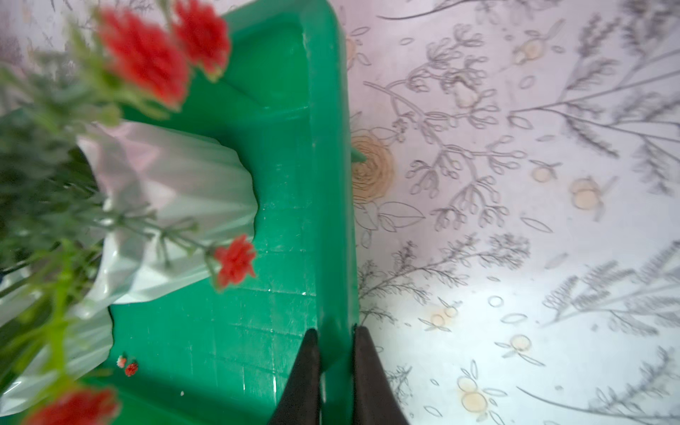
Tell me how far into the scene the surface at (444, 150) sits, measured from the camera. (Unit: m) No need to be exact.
0.13
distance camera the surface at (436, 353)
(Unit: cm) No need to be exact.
14
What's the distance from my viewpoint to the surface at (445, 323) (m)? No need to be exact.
0.14
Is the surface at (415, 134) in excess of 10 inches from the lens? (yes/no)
No.
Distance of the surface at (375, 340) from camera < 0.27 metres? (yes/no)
Yes.
